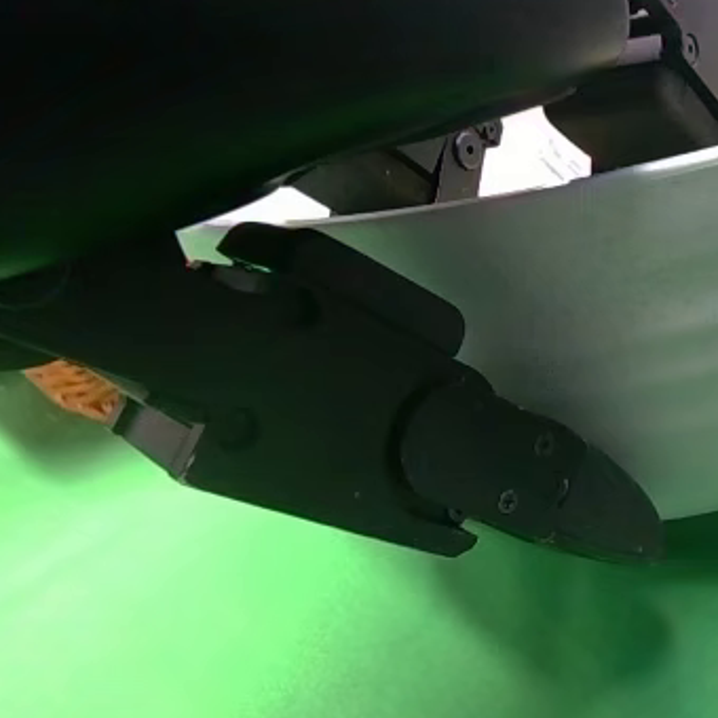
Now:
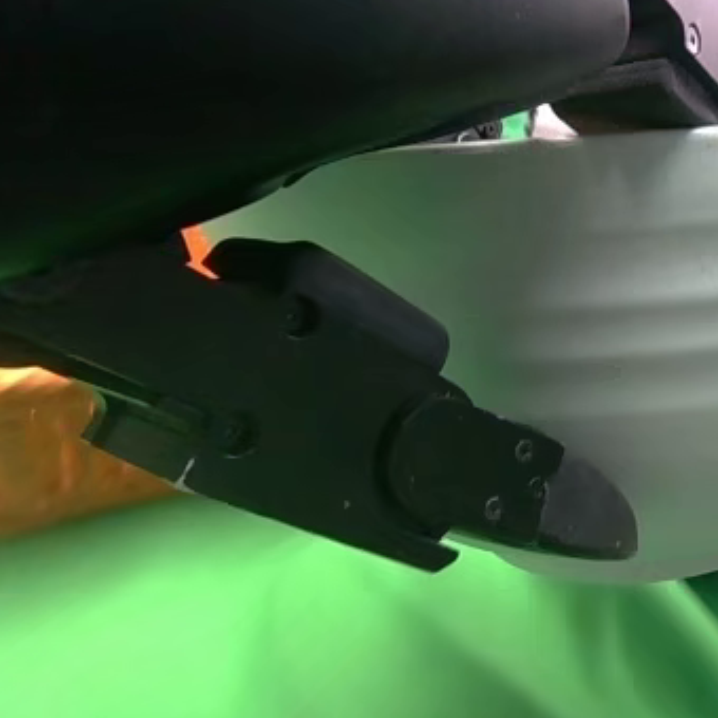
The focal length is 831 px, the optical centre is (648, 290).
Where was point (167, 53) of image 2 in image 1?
on the gripper
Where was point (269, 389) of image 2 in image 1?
on the gripper
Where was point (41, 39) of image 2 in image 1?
on the gripper
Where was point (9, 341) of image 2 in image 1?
on the gripper
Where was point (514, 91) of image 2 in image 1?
on the gripper
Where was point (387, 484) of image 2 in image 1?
on the gripper
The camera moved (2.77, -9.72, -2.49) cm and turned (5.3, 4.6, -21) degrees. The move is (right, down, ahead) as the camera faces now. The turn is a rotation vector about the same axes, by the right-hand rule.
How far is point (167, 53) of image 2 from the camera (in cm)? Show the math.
Match in image 1: it moves with the camera, so can't triangulate
Depth by eye ≈ 6.7 cm
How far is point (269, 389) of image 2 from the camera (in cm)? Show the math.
Match in image 1: it moves with the camera, so can't triangulate
Depth by eye ≈ 10.0 cm
